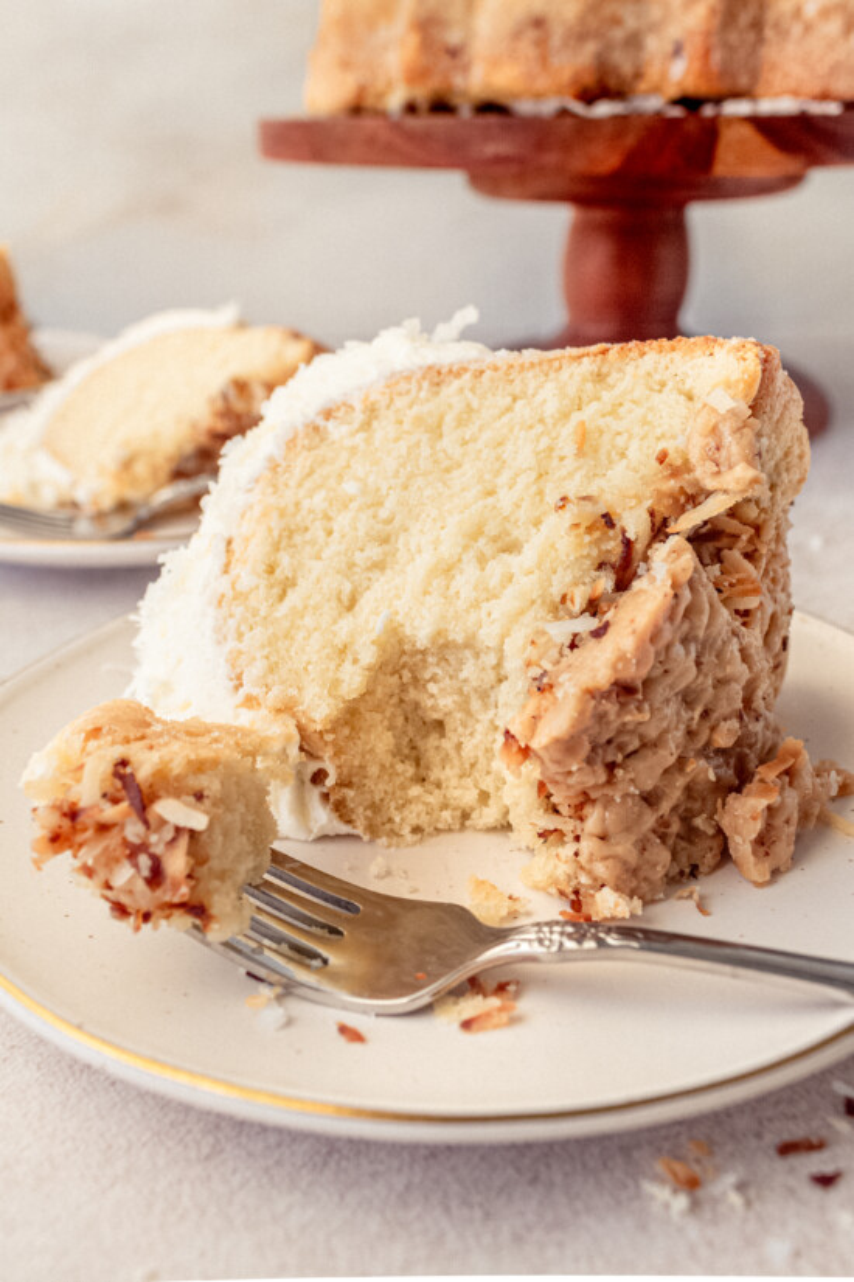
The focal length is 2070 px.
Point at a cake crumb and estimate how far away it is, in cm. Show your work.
Position in the image: (480, 1006)
Opposite edges: (438, 1015), (516, 996)
Size in pixels = √((516 - 438)² + (1015 - 996)²) = 80 px
Physical size ≈ 1.3 cm
Depth = focal length · physical size / size in pixels = 2070 · 1.3 / 80 = 33.6 cm
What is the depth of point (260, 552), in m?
0.410
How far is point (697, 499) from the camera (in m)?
0.387
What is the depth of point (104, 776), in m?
0.345
